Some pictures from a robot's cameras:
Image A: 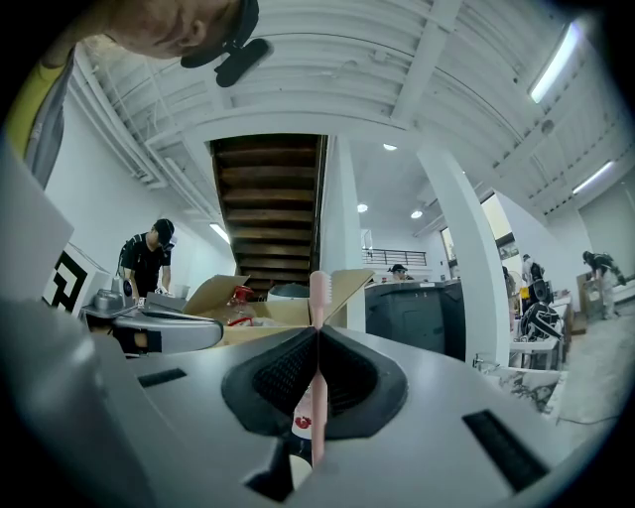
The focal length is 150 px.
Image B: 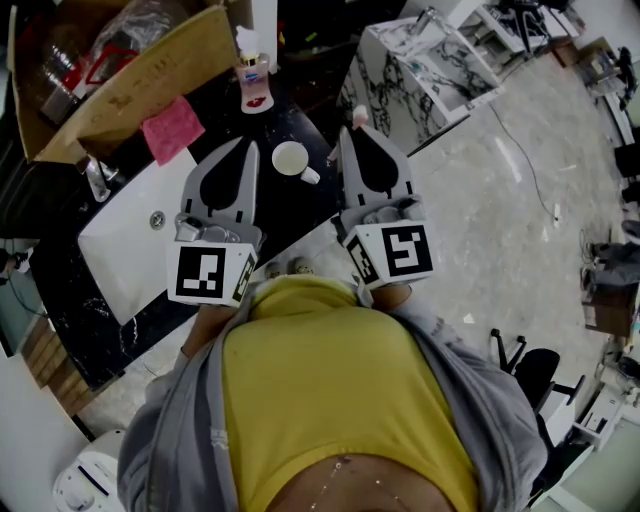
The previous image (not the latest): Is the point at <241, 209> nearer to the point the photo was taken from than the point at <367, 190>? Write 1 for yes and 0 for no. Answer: 1
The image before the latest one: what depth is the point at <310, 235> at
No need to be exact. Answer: around 7 feet
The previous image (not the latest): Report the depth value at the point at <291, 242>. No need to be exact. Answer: around 7 feet
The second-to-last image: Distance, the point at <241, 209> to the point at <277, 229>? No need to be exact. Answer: around 2 feet
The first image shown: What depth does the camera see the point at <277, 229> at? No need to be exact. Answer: around 7 feet
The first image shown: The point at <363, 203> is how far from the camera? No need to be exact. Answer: around 18 feet
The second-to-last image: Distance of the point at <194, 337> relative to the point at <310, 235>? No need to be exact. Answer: around 6 feet
